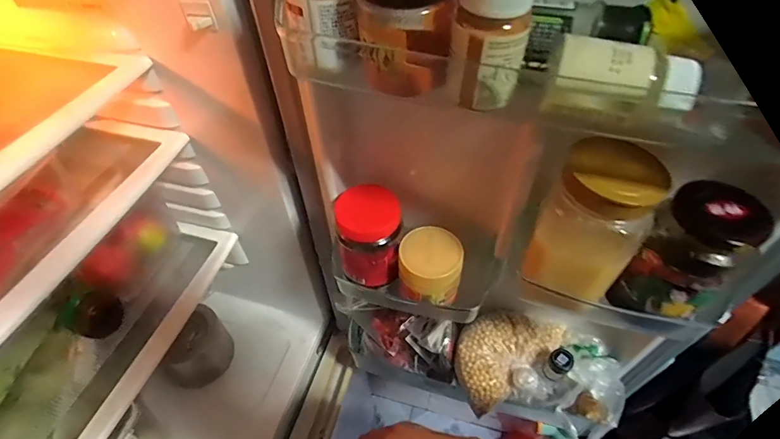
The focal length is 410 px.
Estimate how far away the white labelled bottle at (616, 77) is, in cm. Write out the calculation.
Edges: (549, 65), (700, 90)
Actual size ≈ 8.9 cm
Apparent size = √((700 − 549)² + (90 − 65)²) = 153 px
Distance from the camera = focal length × actual size ÷ apparent size = 410 × 8.9 ÷ 153 = 23.8 cm
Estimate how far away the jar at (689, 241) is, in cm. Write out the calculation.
Edges: (744, 189), (629, 310)
Actual size ≈ 14.6 cm
Apparent size = √((744 − 629)² + (310 − 189)²) = 167 px
Distance from the camera = focal length × actual size ÷ apparent size = 410 × 14.6 ÷ 167 = 35.8 cm
